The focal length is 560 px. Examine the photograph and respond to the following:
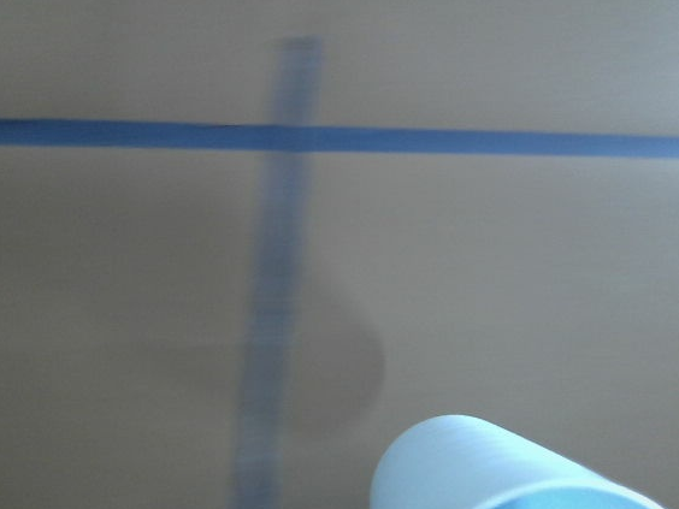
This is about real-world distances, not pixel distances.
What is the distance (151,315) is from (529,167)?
0.17 metres

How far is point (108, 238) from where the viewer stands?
0.21m

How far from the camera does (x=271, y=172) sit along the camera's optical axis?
0.22m

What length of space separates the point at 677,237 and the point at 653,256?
15 mm

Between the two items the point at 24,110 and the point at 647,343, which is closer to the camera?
the point at 24,110

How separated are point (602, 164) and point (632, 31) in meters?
0.06

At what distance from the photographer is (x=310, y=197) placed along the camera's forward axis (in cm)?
22.0

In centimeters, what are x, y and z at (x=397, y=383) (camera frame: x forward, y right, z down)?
(23.9, 2.5, 5.5)

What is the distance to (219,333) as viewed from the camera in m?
0.22

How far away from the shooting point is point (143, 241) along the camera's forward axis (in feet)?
0.71

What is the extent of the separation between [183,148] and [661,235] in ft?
0.69

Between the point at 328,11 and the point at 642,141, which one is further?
the point at 642,141

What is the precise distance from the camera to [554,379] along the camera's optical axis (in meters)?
0.25

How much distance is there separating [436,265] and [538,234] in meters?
0.05

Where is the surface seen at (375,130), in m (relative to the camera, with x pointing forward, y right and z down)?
(0.229, 0.014, -0.050)

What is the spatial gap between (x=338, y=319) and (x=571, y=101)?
0.440ft

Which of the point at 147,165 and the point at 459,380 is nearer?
the point at 147,165

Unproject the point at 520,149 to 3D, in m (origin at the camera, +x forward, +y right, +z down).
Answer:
(0.242, 0.078, -0.045)

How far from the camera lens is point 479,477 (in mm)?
172

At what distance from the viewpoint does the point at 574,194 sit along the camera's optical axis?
0.24 meters

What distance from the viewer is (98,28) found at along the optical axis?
200 millimetres
